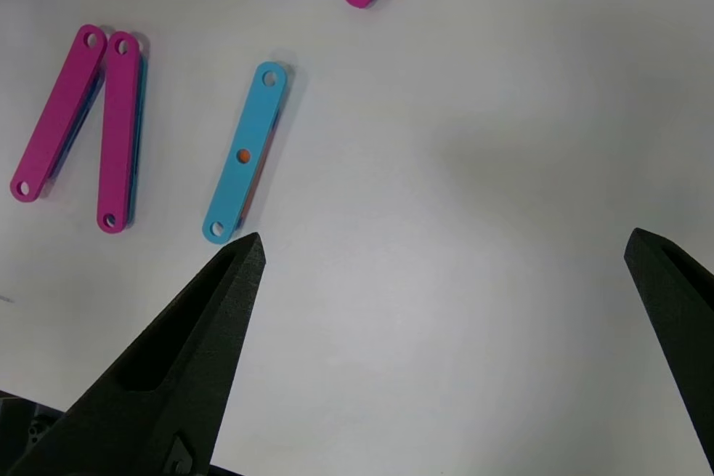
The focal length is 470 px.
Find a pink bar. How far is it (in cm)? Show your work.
Position in the image: (83, 57)
Edges: (21, 200), (98, 28)
Size in pixels = √((98 - 21)² + (200 - 28)²) = 188 px
Actual size ≈ 12.9 cm
Distance from the camera = focal length · actual size / size in pixels = 470 · 12.9 / 188 = 32.2 cm
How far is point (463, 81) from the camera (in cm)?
28.7
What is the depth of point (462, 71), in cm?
28.6
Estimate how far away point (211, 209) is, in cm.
30.5
